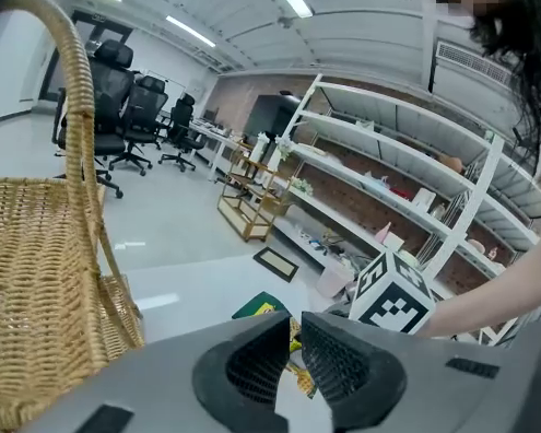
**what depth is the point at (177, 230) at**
Around 1227 mm.

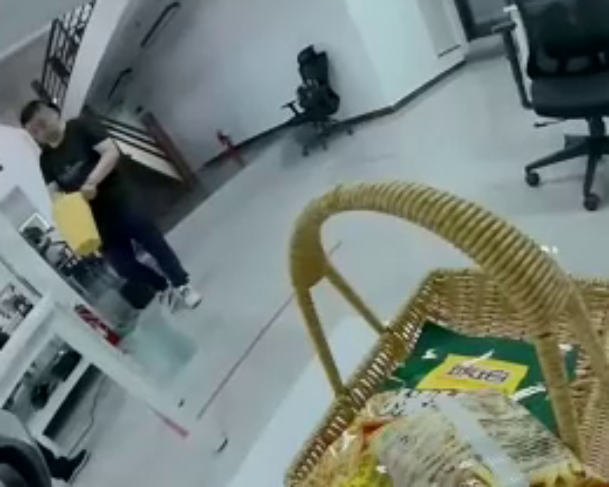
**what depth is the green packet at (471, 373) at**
Around 192 mm.

